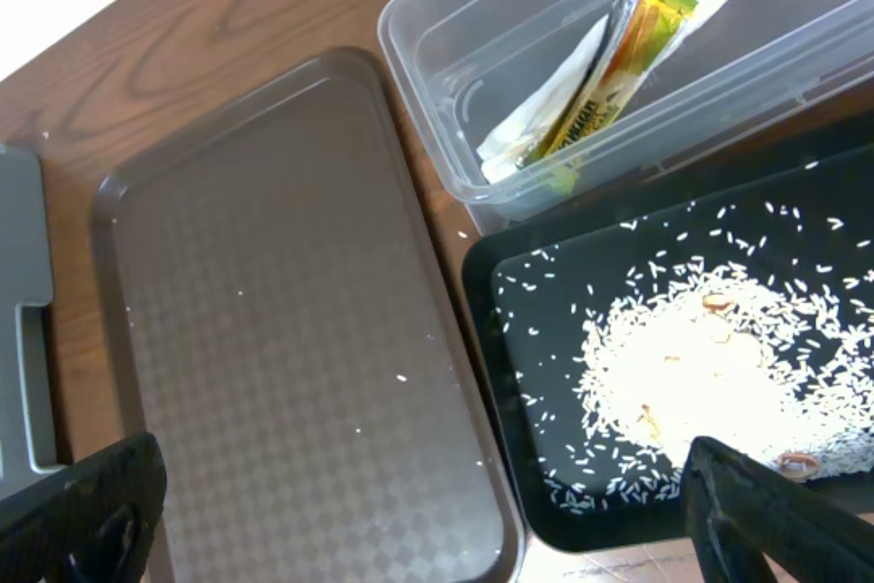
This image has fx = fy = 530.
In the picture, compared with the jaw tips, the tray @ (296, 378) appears higher.
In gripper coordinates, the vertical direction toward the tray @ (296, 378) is down.
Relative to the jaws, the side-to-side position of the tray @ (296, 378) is 9.1cm to the left.
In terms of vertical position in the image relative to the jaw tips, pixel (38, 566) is further down.
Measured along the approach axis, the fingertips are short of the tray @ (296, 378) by 25.8cm.
